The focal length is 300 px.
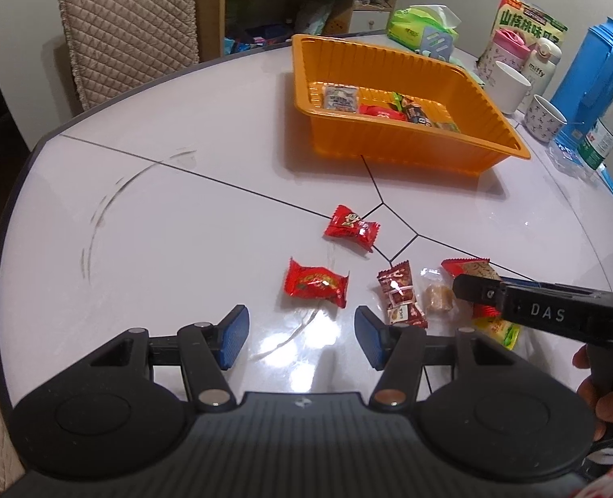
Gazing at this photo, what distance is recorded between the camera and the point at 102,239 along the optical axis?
219 mm

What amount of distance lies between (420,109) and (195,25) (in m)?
0.856

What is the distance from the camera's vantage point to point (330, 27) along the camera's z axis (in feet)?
3.409

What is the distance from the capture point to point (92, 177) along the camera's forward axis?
0.251 meters

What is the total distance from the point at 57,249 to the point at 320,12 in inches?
50.80

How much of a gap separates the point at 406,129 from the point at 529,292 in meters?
0.174

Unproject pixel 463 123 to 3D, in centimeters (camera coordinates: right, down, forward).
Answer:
(22.9, -18.0, 36.8)

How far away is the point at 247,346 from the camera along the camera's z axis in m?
0.197

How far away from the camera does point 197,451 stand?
0.143 ft

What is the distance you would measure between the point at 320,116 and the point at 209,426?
9.11 inches

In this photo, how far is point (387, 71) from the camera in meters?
0.373

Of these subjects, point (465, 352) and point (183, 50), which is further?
point (183, 50)

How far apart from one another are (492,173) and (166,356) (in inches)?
16.32

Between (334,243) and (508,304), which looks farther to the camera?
(334,243)

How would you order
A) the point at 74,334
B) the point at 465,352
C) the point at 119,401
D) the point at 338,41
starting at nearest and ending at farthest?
the point at 119,401, the point at 465,352, the point at 74,334, the point at 338,41

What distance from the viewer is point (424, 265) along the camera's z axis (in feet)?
0.819

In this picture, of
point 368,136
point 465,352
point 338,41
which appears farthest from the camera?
point 338,41

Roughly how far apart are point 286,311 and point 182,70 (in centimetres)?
39.4

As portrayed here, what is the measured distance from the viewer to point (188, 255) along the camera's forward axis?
0.739 feet

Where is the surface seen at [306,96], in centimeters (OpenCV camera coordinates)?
(0.0, -13.6, 24.3)

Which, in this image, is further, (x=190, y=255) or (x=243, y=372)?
(x=190, y=255)

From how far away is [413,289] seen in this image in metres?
0.222

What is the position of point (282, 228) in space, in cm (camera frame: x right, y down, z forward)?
(-2.0, -1.7, 25.0)
